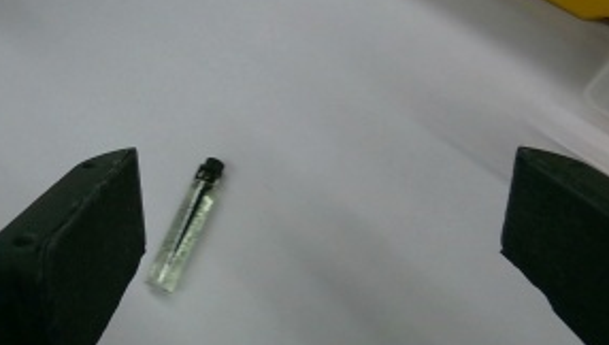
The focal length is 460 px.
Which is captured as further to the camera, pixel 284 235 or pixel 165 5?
pixel 165 5

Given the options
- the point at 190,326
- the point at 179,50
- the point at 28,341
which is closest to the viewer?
the point at 28,341

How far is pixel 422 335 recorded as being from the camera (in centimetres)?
16.0

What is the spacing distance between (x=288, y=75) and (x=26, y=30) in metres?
0.131

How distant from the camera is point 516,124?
200mm

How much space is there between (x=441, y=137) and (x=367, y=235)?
2.17 inches

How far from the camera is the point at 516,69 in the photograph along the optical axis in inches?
8.43

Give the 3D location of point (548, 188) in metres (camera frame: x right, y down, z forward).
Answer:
(0.045, 0.003, 0.088)

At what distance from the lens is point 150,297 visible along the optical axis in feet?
0.531

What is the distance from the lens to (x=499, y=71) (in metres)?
0.213

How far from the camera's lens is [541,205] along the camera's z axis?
0.296 ft

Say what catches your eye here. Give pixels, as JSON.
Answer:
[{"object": "small glass vial", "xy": [188, 224]}]

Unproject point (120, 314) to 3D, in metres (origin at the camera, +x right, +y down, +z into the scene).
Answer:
(-0.063, 0.048, 0.159)

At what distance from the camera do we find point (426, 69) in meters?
0.213

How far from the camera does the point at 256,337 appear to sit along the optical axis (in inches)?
6.19

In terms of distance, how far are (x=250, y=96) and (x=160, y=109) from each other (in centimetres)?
3.9

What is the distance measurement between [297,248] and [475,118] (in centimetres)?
9.6

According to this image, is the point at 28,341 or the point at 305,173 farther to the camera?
the point at 305,173
